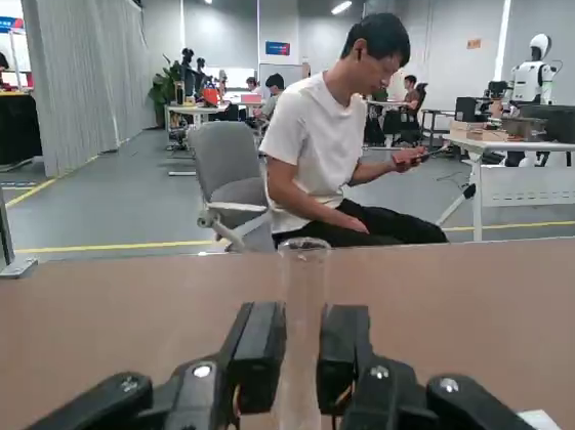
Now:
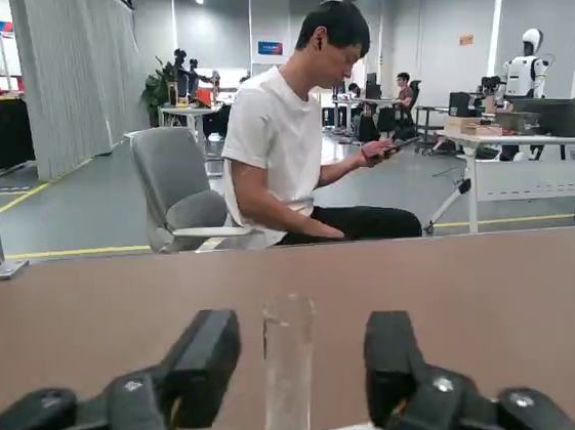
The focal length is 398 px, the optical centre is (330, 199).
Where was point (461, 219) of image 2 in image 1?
[466, 224]
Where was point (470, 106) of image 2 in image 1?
[477, 112]
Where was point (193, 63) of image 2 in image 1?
[200, 63]
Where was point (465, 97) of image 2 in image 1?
[472, 102]
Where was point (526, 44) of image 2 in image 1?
[534, 49]
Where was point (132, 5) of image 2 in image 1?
[141, 4]
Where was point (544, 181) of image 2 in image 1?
[550, 188]
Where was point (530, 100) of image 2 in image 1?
[537, 106]
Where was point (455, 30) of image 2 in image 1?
[463, 33]
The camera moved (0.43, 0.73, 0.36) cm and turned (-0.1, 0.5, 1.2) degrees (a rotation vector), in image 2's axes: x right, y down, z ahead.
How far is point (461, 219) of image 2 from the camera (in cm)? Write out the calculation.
In image 1: (466, 224)
Lens distortion: small
With the camera's turn undone = (466, 224) rotated by (0.1, -0.5, -1.2) degrees = (463, 220)
Disparity in x = 463 - 461 = 2 px, too small to triangulate
Estimated depth ≈ 313.0 cm
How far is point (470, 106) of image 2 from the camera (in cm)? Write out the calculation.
In image 1: (477, 112)
Lens distortion: small
With the camera's turn undone = (477, 112) rotated by (0.1, -0.5, -1.2) degrees = (471, 109)
Disparity in y = 109 - 106 = 3 px, too small to triangulate
Estimated depth ≈ 243.2 cm
